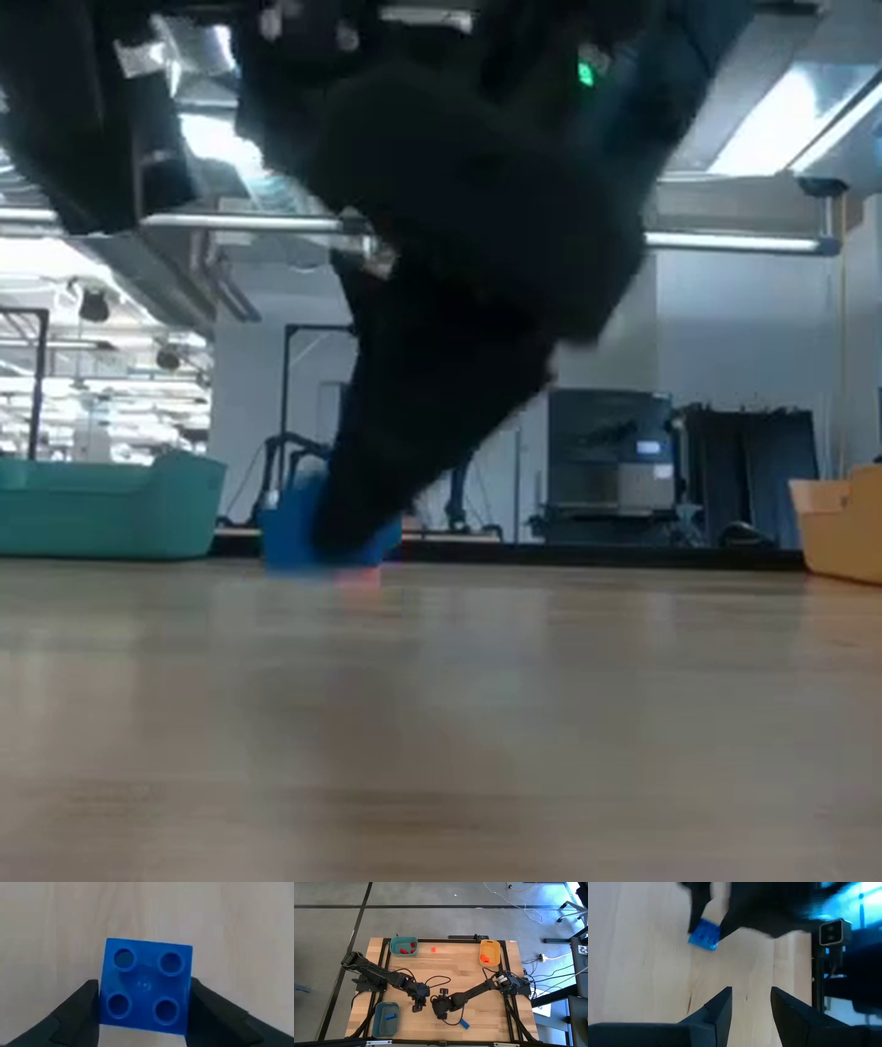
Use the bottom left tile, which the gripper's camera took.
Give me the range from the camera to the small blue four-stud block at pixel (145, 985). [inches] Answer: 4 in.
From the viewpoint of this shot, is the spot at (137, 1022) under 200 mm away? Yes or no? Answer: Yes.
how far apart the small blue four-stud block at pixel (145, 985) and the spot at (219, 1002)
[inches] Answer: 1 in.
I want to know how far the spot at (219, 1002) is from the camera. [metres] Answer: 0.09 m.
